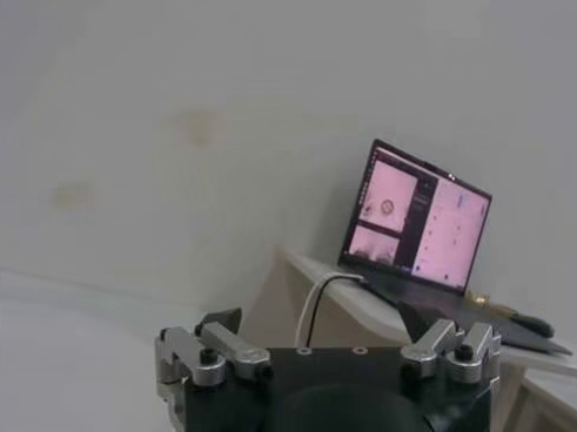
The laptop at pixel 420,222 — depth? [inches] 32.3
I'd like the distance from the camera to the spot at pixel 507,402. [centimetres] 81.4
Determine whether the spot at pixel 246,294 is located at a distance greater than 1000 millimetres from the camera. no
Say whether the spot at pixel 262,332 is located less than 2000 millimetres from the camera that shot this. yes
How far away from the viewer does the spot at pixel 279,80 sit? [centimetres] 74.6
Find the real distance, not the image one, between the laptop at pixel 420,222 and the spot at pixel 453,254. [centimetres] 12.8
